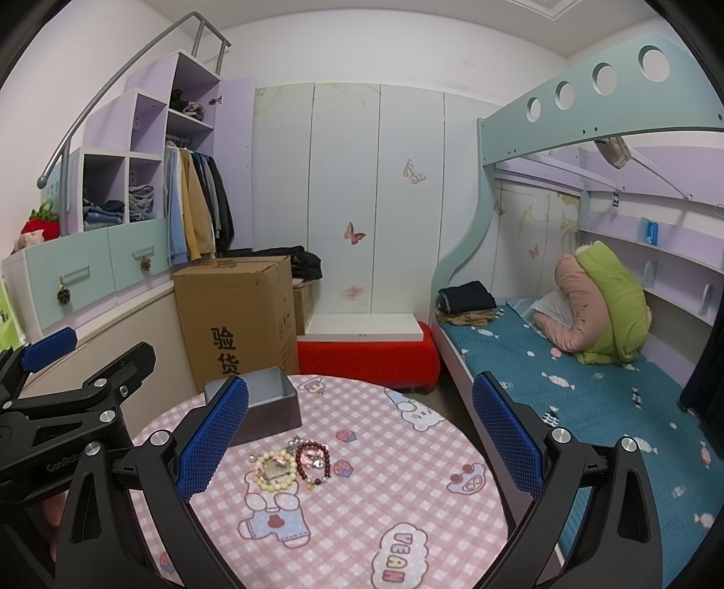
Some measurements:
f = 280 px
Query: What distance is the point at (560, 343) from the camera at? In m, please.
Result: 1.155m.
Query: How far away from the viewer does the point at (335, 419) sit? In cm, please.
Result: 44.3cm.
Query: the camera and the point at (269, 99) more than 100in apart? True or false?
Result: False.
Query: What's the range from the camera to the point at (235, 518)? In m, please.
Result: 0.242m.
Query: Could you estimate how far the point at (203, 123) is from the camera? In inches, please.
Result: 46.7in.
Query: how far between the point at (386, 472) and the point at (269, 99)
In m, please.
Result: 1.901m.
